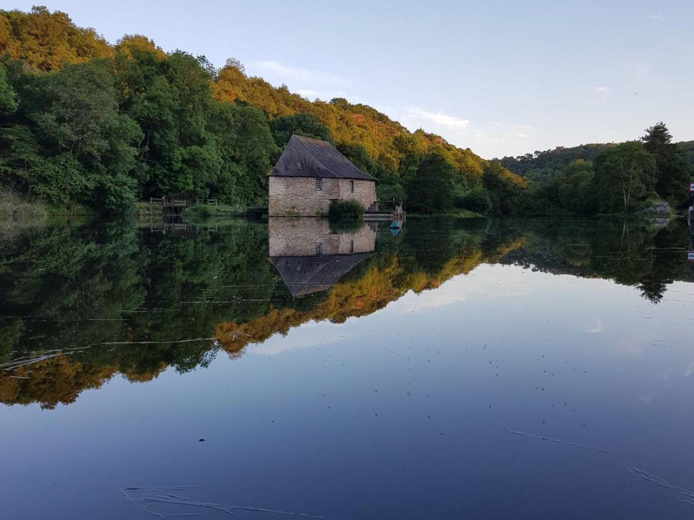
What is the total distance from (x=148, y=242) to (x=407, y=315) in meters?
14.4

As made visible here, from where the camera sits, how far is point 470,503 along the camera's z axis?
127 inches

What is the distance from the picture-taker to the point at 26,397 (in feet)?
16.4

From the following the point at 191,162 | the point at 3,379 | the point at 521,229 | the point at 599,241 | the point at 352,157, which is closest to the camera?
the point at 3,379

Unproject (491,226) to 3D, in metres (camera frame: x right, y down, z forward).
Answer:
(12.00, -2.81, 42.09)

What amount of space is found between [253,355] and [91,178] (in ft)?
123

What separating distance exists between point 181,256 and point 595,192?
65.1 metres

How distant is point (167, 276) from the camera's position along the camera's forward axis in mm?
11891

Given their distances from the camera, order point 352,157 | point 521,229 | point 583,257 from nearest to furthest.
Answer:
point 583,257, point 521,229, point 352,157

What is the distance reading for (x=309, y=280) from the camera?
38.2 ft

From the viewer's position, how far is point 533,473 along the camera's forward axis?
3578 mm

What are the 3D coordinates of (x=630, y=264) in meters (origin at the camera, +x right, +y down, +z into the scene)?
(8.39, 0.12, 15.07)

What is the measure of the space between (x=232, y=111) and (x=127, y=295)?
51550 millimetres

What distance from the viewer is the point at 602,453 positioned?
3.87 m

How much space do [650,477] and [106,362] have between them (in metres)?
5.52

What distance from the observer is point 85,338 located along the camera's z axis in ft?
22.6

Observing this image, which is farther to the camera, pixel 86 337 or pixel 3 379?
pixel 86 337

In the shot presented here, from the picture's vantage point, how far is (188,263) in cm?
1411

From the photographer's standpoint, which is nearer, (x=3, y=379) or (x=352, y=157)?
(x=3, y=379)

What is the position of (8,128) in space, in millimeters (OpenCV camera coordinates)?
(-24125, -9371, 36219)

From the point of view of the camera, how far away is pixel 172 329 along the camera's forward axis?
734 centimetres

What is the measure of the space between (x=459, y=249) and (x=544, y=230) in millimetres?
18574

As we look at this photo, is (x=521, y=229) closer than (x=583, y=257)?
No
